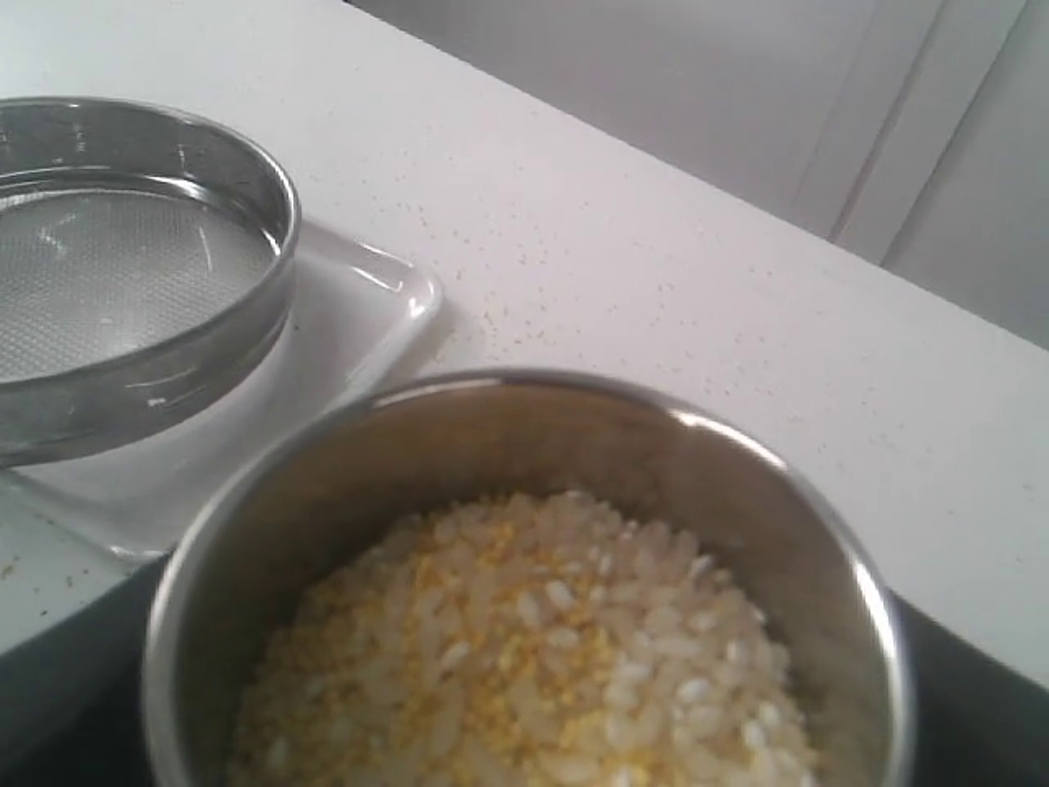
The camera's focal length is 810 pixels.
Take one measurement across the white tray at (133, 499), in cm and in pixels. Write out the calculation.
Physical size ≈ 19.4 cm
Edges: (65, 527), (396, 259)
Size in pixels = √((396 - 65)² + (527 - 259)²) = 426 px
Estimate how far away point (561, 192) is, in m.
0.50
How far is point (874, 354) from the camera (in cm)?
42.3
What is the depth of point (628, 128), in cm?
107.5
